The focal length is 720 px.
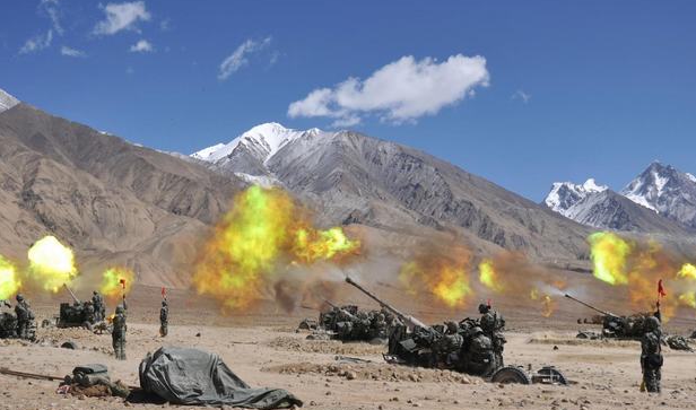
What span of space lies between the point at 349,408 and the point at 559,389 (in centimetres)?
742

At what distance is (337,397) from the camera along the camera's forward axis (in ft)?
60.0

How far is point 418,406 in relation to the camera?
56.1 feet

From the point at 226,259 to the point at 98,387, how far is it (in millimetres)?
54332

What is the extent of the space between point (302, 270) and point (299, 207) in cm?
781

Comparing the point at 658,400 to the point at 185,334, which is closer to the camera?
the point at 658,400

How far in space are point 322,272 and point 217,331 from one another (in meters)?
20.7

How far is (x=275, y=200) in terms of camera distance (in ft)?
210

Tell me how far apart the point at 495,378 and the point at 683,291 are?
58.9m

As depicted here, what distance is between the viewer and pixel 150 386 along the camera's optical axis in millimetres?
15832

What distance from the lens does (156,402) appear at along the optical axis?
619 inches

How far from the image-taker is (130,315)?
64.6 m

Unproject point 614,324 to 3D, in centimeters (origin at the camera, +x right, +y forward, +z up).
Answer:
(1717, 4552, -775)

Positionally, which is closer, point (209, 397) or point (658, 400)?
point (209, 397)

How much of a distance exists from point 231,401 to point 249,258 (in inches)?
2011

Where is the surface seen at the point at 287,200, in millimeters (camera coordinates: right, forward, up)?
(-5374, 65421, 384)

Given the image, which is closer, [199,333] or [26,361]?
[26,361]

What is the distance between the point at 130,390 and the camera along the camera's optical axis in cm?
1659

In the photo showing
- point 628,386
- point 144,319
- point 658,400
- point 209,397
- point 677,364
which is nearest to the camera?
point 209,397

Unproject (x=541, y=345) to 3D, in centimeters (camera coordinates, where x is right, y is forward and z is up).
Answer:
(1173, 4300, -850)

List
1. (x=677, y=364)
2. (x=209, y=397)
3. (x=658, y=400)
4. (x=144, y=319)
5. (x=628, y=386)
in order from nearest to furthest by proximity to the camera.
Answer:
1. (x=209, y=397)
2. (x=658, y=400)
3. (x=628, y=386)
4. (x=677, y=364)
5. (x=144, y=319)

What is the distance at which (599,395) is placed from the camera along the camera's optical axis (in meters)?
19.4

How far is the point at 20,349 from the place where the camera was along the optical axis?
27846 millimetres
